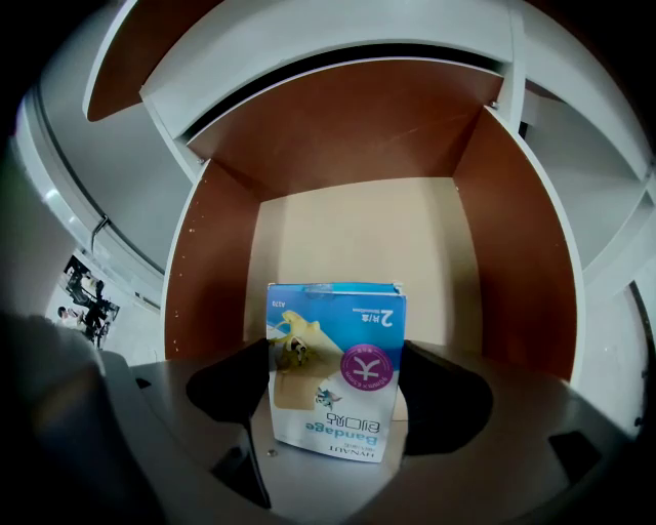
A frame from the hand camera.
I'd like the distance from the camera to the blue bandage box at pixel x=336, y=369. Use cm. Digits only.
6.5
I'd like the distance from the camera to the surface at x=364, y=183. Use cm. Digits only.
16.8
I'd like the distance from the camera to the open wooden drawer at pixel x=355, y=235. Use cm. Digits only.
15.8
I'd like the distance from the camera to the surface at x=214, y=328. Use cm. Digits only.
13.0
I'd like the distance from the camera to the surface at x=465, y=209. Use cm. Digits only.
13.1
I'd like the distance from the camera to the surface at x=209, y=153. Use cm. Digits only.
11.5
